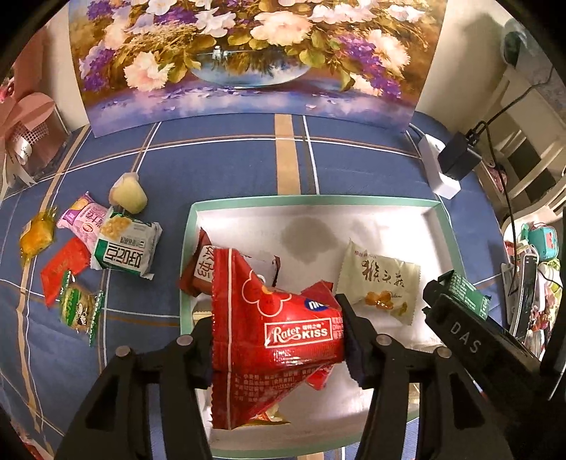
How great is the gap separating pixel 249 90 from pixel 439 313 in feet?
1.12

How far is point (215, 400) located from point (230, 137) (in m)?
0.29

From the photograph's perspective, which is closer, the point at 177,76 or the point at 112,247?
the point at 112,247

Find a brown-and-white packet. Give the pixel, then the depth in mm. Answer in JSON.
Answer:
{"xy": [203, 265], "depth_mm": 171}

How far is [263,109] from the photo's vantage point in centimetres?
29.0

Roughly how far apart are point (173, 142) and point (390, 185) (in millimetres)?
310

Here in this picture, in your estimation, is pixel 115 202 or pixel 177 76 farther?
pixel 177 76

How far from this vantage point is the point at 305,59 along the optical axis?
22.2 cm

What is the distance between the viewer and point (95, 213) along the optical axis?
17.6 centimetres

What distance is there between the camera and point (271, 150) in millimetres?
264

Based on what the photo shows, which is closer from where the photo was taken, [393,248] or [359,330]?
[359,330]

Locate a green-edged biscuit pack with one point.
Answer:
[78,308]

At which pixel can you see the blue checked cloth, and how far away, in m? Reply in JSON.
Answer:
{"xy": [230, 166], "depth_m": 0.248}

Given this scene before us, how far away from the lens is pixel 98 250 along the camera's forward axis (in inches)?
6.09

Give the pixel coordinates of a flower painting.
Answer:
(247,53)

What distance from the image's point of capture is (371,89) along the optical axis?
25.5 cm

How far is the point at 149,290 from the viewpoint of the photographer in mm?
183

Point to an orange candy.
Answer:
[36, 237]

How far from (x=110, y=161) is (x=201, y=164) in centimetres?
17.1

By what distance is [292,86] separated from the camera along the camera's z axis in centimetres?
25.9

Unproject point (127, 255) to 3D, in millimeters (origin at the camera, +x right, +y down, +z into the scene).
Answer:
(-146, 12, 167)

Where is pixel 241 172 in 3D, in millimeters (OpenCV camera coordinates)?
(-48, -84, 246)

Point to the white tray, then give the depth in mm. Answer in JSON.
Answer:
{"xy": [311, 204], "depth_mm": 213}
